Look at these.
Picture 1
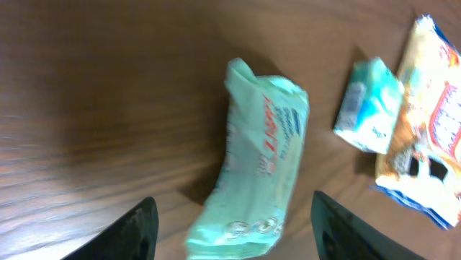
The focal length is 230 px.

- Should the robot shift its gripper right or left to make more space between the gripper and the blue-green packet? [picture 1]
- Left
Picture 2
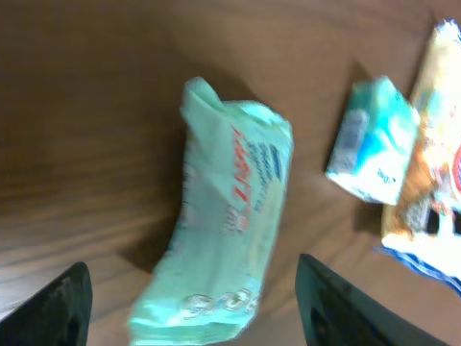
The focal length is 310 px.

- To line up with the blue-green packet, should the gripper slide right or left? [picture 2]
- Right
